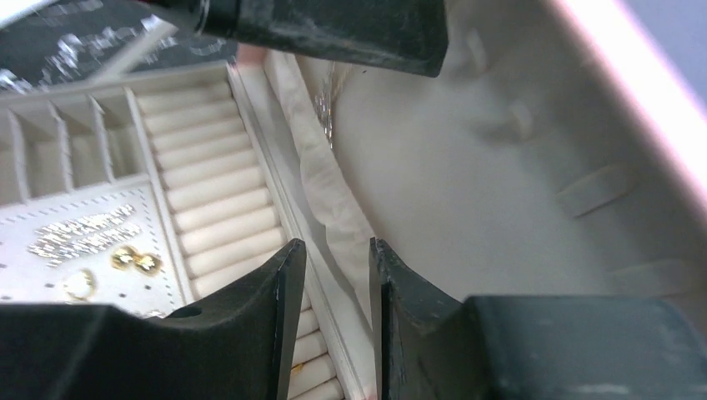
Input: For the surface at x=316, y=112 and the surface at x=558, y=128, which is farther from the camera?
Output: the surface at x=316, y=112
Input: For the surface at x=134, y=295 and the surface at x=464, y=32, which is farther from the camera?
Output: the surface at x=134, y=295
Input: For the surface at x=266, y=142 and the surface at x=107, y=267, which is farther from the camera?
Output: the surface at x=266, y=142
